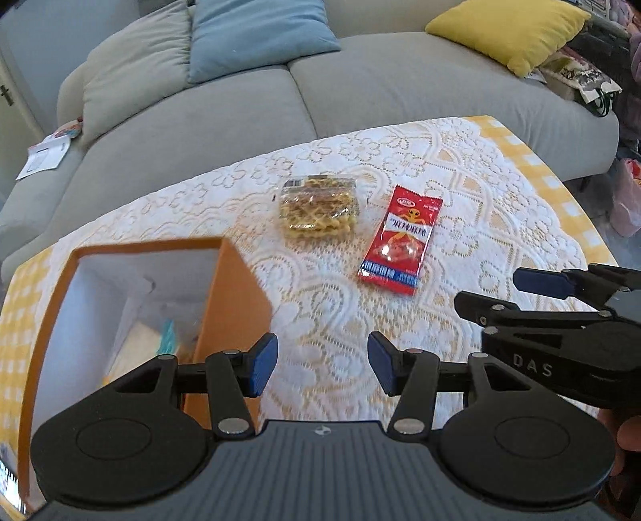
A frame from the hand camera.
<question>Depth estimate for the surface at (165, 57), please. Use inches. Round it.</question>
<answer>25in</answer>
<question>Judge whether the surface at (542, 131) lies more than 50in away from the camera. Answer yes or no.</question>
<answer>no</answer>
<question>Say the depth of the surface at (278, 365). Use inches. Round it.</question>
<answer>11in</answer>
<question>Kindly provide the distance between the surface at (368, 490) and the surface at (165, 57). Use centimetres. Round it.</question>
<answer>101cm</answer>
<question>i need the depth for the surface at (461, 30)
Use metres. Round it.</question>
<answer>0.61m</answer>
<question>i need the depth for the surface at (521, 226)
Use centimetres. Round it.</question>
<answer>31cm</answer>
